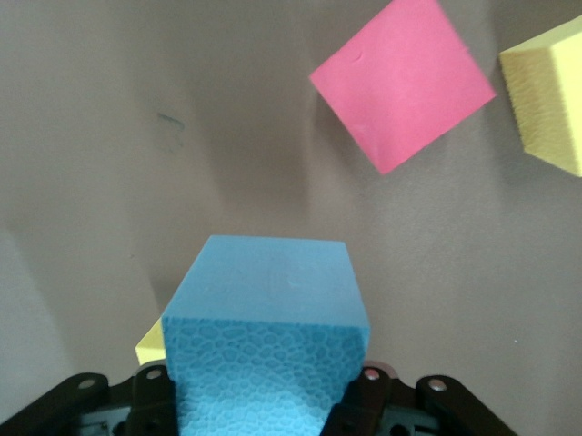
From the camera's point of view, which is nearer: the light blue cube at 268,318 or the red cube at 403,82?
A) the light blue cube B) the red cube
A
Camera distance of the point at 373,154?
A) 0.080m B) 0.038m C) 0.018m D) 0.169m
D
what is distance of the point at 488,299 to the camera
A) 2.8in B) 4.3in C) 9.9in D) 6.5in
C
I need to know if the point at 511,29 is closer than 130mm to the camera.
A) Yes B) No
B
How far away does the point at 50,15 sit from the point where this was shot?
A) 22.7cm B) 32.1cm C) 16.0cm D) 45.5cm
A
